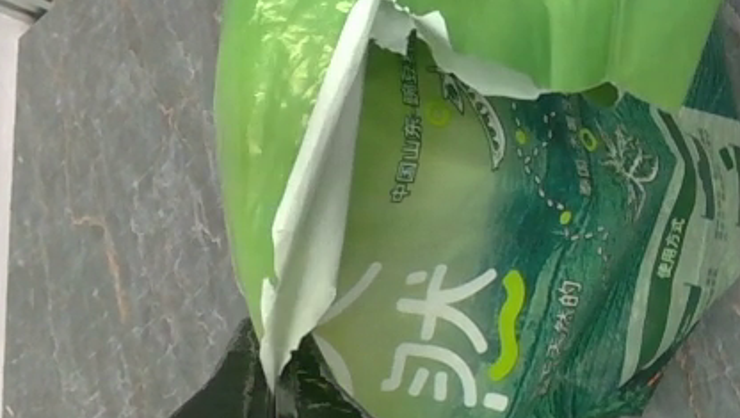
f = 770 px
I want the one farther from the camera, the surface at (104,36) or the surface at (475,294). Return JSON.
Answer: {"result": "surface at (104,36)"}
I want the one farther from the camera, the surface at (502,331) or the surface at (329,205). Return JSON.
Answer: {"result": "surface at (502,331)"}
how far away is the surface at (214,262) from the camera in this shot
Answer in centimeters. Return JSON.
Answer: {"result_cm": 42.9}
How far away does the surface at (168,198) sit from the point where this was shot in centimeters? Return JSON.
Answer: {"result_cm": 47.0}
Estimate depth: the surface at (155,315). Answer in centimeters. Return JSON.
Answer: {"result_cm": 45.6}
